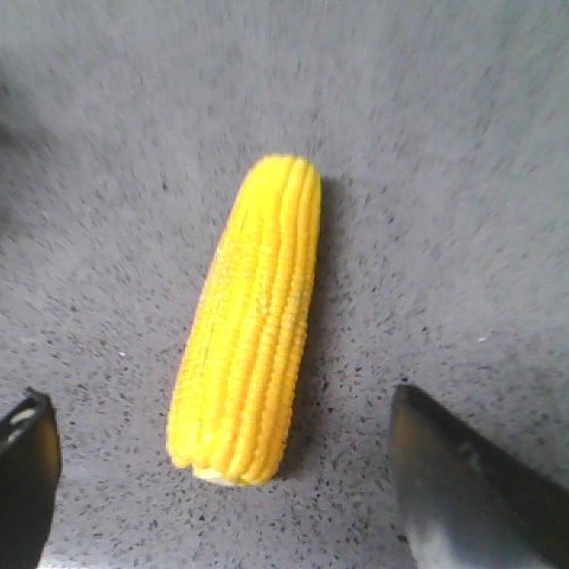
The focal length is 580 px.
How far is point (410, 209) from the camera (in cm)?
30.4
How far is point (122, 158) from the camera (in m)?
0.35
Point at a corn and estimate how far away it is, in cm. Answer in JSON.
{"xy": [231, 403], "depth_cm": 23.1}
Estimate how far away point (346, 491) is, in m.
0.25
